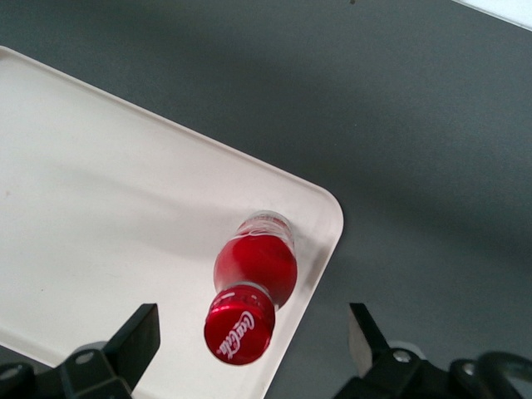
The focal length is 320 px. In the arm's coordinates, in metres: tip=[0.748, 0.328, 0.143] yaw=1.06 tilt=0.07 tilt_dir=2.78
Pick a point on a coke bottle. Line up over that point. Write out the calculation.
Coke bottle: pixel (253, 287)
Where the gripper would land: (249, 309)
Error right in the image ≈ 0.003 m
Error up in the image ≈ 0.017 m
Image right, in the arm's axes = (cos(yaw), sin(yaw)) = (cos(1.06), sin(1.06)) = (0.489, 0.872)
Image up, in the arm's axes = (-sin(yaw), cos(yaw)) = (-0.872, 0.489)
Move = error right · image right + error up · image up = 0.003 · (0.489, 0.872) + 0.017 · (-0.872, 0.489) = (-0.013, 0.011) m
Target = tip + move = (0.748, 0.328) + (-0.013, 0.011) = (0.735, 0.339) m
Distance to move = √((-0.013)² + 0.011²) = 0.017 m
Lined up already (within 0.02 m)? 0.017 < 0.02, so yes
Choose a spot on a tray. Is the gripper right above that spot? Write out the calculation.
Tray: pixel (125, 216)
Where the gripper would land: (249, 309)
Error right in the image ≈ -0.132 m
Error up in the image ≈ 0.031 m
Image right, in the arm's axes = (cos(yaw), sin(yaw)) = (cos(1.06), sin(1.06)) = (0.489, 0.872)
Image up, in the arm's axes = (-sin(yaw), cos(yaw)) = (-0.872, 0.489)
Move = error right · image right + error up · image up = -0.132 · (0.489, 0.872) + 0.031 · (-0.872, 0.489) = (-0.092, -0.100) m
Target = tip + move = (0.748, 0.328) + (-0.092, -0.100) = (0.656, 0.228) m
Distance to move = √((-0.092)² + (-0.100)²) = 0.136 m
Lined up (within 0.02 m)? 0.136 ≥ 0.02, so no
